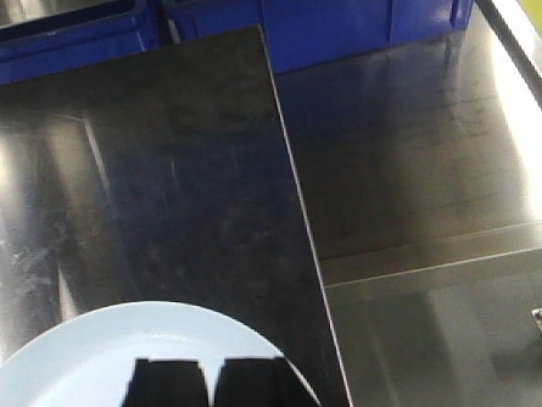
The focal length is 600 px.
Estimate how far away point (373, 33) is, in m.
1.012
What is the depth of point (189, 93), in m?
0.424
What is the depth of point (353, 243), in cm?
82.8
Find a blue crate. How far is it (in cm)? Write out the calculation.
Position in the image: (320, 15)
Edges: (168, 18), (468, 18)
Apparent size = 468 - 168 = 300 px
Actual size ≈ 49.6 cm
Depth = focal length × actual size / apparent size = 600 × 49.6 / 300 = 99.2 cm
